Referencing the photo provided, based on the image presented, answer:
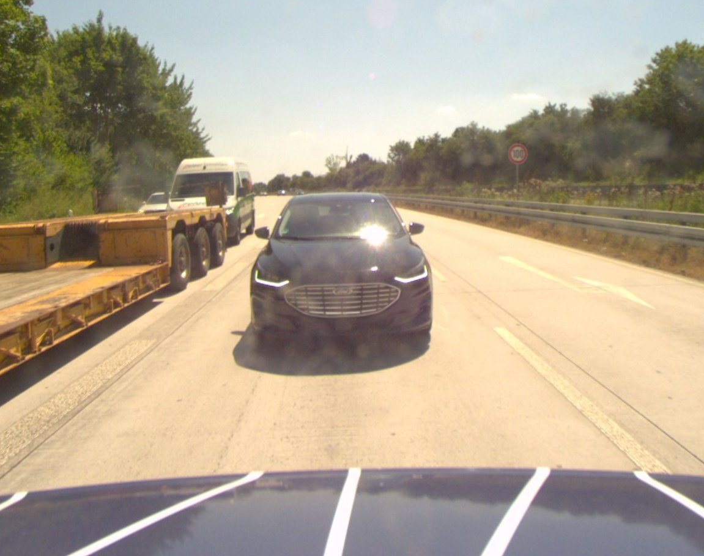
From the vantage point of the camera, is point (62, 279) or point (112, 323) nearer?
point (112, 323)

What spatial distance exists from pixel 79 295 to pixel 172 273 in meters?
1.80

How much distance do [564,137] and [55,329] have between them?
53227 millimetres

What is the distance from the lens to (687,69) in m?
33.9

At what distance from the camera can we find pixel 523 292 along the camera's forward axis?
852 centimetres

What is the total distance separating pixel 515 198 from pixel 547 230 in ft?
13.5

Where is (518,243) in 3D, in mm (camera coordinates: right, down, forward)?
(4408, -975, 14774)

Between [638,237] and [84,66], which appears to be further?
[84,66]

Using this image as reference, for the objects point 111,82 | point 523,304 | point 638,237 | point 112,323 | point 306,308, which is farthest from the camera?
point 111,82

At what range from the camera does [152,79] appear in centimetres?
3452

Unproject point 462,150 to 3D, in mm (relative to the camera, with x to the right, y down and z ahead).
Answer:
(14356, -16783, 71041)

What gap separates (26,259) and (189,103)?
3644 centimetres

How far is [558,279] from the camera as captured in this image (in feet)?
30.8

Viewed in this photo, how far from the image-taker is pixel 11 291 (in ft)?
23.6

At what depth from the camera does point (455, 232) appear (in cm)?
1849

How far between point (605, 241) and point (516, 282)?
4.86m

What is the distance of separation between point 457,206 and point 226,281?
679 inches

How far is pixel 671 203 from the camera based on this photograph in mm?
11417

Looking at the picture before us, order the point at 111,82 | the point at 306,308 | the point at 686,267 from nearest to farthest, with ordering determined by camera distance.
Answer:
the point at 306,308 < the point at 686,267 < the point at 111,82

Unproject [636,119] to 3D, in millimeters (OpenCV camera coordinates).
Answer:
(20899, -11695, 39464)

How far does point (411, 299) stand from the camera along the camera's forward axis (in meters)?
5.15

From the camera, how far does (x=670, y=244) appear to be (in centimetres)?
971

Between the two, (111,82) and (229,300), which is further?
(111,82)
